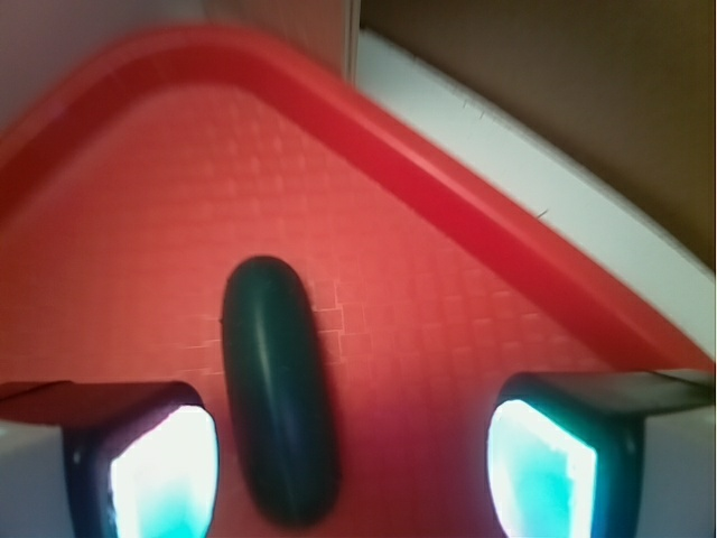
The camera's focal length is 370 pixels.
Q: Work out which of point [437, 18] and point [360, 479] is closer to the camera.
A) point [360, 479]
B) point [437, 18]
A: A) point [360, 479]
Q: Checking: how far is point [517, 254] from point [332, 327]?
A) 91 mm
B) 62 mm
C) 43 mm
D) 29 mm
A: B) 62 mm
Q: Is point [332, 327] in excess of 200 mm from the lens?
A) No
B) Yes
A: A) No
